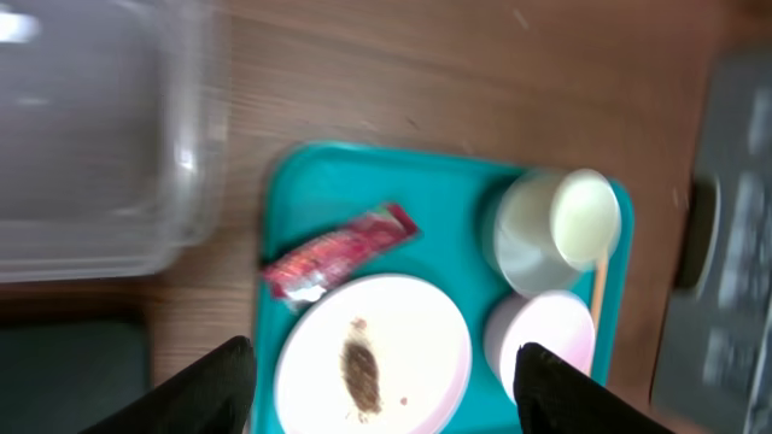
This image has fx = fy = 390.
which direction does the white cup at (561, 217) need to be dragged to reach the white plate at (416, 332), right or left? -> left
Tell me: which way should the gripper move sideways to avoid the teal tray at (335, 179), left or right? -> right
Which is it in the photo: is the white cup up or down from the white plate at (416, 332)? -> up
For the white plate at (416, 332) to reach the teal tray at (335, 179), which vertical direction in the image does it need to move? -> up
